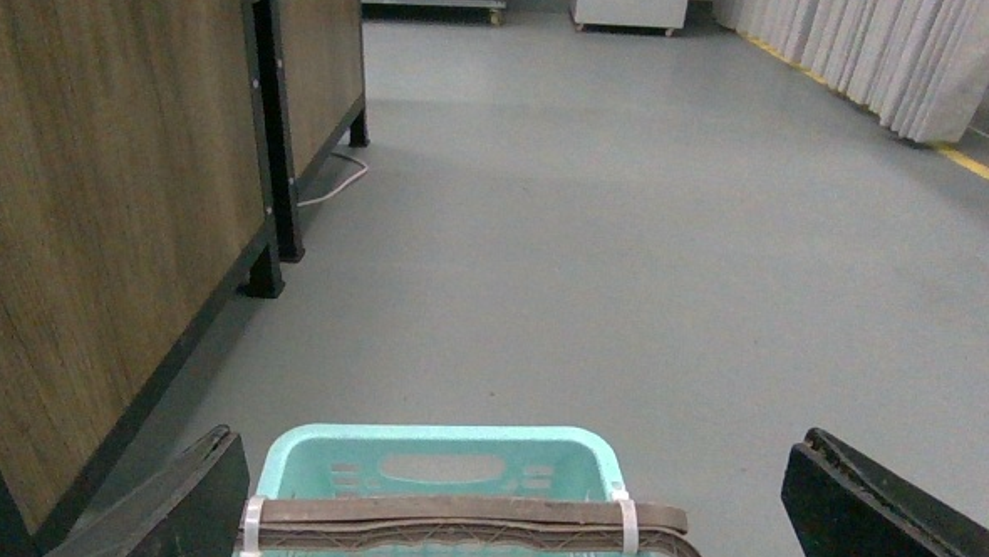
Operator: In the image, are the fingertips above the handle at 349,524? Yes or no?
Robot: yes
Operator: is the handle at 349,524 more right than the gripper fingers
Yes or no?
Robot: no
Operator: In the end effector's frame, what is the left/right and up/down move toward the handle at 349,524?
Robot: 2.4 in left and 7.5 in down
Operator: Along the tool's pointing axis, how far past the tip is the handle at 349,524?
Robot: approx. 6.2 in
